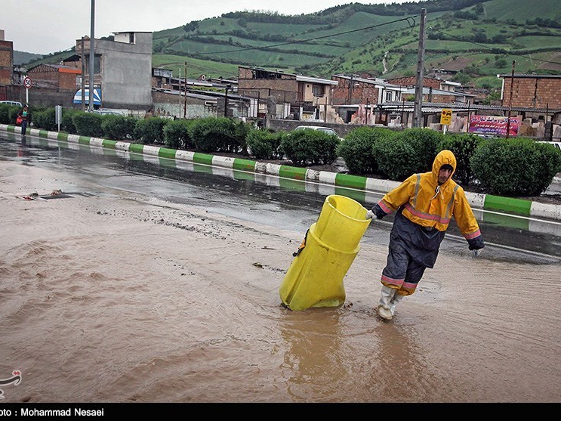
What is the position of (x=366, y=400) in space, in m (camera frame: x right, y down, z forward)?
(0.56, 1.24, 3.84)

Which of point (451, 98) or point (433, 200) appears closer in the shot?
point (433, 200)

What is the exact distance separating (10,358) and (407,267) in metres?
3.20

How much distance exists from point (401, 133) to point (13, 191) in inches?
364

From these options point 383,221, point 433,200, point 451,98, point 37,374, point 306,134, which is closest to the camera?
point 37,374

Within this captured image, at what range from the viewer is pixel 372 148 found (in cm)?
1555

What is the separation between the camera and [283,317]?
5195 millimetres

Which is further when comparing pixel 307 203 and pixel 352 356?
pixel 307 203

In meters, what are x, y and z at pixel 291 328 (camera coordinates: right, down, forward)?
(0.09, 0.99, 4.97)

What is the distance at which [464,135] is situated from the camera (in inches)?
563

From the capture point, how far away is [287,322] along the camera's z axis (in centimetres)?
509

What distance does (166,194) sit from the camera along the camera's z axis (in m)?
11.6

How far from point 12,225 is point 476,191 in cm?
1020

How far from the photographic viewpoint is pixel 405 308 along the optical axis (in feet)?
18.6

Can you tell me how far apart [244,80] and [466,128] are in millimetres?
31543

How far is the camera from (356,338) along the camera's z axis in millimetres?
4855

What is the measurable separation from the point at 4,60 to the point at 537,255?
6634cm

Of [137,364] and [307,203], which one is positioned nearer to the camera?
[137,364]

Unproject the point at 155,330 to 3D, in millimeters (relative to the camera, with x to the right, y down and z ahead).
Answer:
(-996, 960, 4723)

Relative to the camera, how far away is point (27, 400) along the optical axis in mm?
3587

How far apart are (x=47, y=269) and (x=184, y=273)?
1.41 metres

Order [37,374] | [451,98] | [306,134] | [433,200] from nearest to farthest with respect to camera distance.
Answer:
[37,374] → [433,200] → [306,134] → [451,98]

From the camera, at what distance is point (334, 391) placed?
393cm
